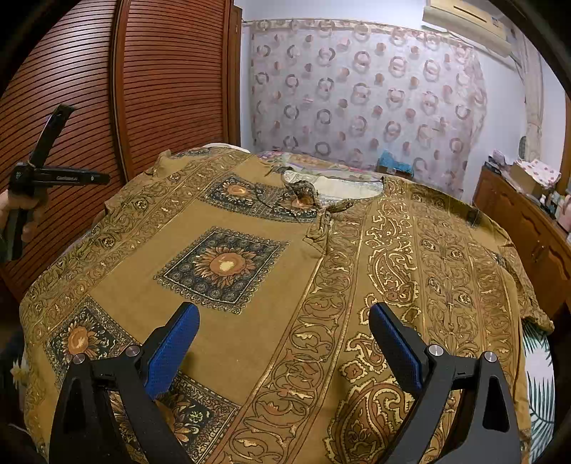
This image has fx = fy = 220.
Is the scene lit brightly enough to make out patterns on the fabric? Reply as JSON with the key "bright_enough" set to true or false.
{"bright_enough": true}
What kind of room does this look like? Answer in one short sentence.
It looks like a bedroom.
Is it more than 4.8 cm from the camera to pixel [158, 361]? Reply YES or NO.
YES
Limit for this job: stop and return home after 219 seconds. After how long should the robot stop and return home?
219 seconds
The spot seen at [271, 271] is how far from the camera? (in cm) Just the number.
24.8
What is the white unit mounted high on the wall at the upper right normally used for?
Cooling the room's air
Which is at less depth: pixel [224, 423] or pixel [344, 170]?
pixel [224, 423]
